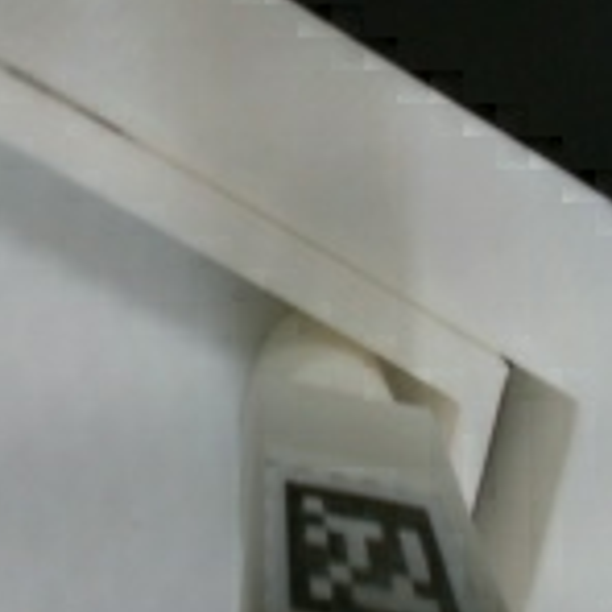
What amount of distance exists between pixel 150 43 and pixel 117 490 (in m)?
0.059

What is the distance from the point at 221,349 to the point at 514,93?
0.069 metres

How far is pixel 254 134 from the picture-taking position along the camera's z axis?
4.31 inches

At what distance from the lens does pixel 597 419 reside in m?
0.121

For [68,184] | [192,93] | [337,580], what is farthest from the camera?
[68,184]

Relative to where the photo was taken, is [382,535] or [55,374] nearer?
[382,535]

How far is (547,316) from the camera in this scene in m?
0.118

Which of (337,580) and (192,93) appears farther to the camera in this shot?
(192,93)

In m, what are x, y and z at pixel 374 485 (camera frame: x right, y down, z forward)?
(0.010, 0.014, 0.091)

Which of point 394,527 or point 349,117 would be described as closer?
point 394,527

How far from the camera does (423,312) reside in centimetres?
11.5

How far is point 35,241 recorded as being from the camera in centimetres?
13.3

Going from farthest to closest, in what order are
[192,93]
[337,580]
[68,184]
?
[68,184] → [192,93] → [337,580]

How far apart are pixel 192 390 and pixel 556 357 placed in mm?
73

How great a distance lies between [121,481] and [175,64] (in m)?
0.058

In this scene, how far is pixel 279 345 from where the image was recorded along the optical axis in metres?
0.130

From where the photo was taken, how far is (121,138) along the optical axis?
10.8cm

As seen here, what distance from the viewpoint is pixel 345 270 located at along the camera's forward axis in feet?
0.372

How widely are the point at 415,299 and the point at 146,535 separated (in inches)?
2.64

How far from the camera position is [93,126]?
10.7cm

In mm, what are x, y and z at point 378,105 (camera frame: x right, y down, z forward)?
(12, -19, 110)

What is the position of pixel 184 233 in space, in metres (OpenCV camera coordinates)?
(-0.020, -0.007, 0.110)

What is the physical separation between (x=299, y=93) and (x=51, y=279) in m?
0.059
